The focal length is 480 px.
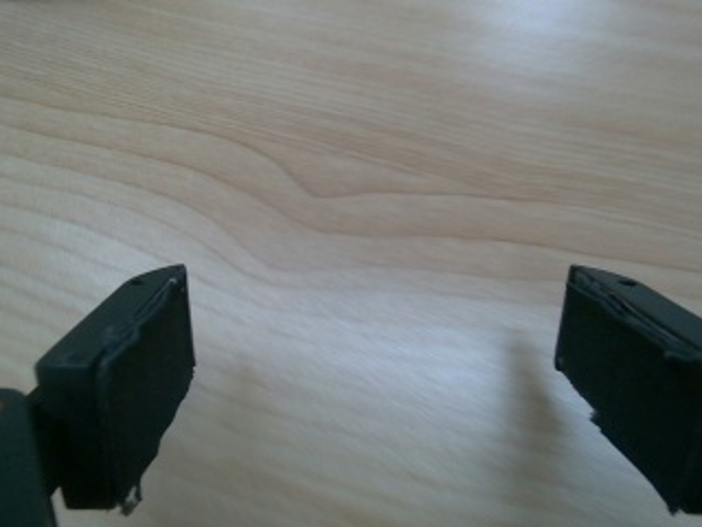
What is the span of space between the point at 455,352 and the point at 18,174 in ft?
0.472

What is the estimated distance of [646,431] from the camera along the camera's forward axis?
74mm

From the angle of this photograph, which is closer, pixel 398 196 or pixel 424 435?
pixel 424 435

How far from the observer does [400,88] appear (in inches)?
6.21

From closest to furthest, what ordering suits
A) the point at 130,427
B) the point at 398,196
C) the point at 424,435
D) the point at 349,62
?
the point at 130,427, the point at 424,435, the point at 398,196, the point at 349,62

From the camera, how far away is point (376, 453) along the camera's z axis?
11.0cm

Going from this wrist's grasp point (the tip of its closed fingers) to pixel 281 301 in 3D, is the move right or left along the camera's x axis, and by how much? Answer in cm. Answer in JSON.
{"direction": "left", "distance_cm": 2.3}

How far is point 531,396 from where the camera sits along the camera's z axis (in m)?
0.115

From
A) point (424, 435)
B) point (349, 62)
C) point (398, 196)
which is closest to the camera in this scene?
point (424, 435)

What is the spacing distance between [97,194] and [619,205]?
0.154m

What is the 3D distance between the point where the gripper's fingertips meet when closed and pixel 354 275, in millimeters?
18

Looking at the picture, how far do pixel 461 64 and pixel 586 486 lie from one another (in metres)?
0.129

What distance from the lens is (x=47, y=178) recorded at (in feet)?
0.477

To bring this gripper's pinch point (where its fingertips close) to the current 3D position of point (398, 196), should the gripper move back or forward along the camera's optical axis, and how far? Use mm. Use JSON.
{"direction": "forward", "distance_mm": 27}

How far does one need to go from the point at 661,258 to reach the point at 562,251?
2.6 centimetres

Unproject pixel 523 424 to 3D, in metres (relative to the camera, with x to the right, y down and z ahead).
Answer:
(0.040, 0.038, 0.112)

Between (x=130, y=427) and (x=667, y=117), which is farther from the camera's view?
(x=667, y=117)

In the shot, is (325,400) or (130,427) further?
(325,400)

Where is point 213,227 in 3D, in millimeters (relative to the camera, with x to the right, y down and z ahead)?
(-40, -10, 136)

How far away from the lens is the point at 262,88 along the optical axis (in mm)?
159

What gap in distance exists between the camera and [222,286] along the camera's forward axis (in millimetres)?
128

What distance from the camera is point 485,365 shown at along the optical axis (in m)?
0.118

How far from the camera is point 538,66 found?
0.160 metres

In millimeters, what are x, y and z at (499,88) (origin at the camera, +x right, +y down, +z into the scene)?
(48, -57, 157)

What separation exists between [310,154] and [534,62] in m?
0.082

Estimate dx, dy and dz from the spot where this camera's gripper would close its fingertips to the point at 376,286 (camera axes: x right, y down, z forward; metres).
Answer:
(0.002, -0.002, 0.015)

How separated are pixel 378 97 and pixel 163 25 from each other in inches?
3.51
